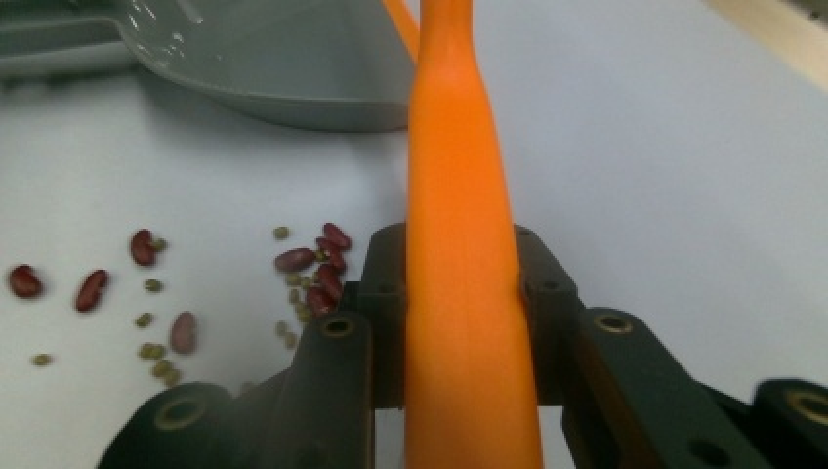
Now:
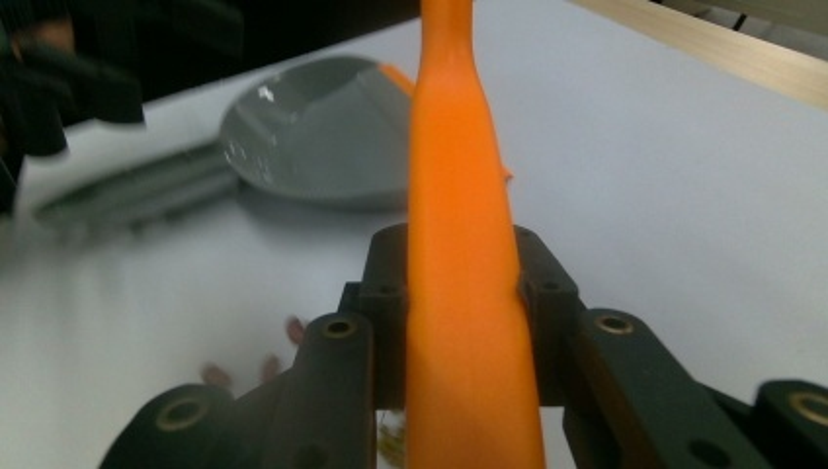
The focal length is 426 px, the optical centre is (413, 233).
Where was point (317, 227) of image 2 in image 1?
[218, 131]
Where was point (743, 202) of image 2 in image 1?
[731, 213]
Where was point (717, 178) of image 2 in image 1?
[711, 178]
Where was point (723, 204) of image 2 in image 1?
[707, 210]
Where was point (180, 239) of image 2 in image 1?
[56, 110]
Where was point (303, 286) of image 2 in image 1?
[175, 197]
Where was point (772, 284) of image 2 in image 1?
[730, 321]
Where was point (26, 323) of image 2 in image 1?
out of view
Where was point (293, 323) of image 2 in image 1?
[145, 238]
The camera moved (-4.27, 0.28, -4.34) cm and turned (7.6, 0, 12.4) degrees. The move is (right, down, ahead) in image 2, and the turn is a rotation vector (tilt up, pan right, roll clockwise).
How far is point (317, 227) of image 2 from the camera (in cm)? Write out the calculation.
Same point in image 1: (218, 131)
Lens distortion: small
Without the rotation = (218, 131) rotated by (-7.6, 0, -12.4) degrees = (210, 232)
Shift in x = 210 - 317 = -107 px
Pixels from centre = 210 - 413 = -203 px
Depth = (focal length * move right - pixels from centre * move ahead) / shift = (426 * (-4.27) - (-203) * (-4.34)) / (-107) = (-1819.02 - 881.02) / (-107) = -2700.04 / (-107) = 25.2 cm
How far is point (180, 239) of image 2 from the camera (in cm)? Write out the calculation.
Same point in image 1: (56, 110)
Lens distortion: small
Without the rotation = (56, 110) rotated by (-7.6, 0, -12.4) degrees = (50, 246)
Shift in x = 50 - 180 = -130 px
Pixels from centre = 50 - 413 = -363 px
Depth = (focal length * move right - pixels from centre * move ahead) / shift = (426 * (-4.27) - (-363) * (-4.34)) / (-130) = (-1819.02 - 1575.42) / (-130) = -3394.44 / (-130) = 26.1 cm
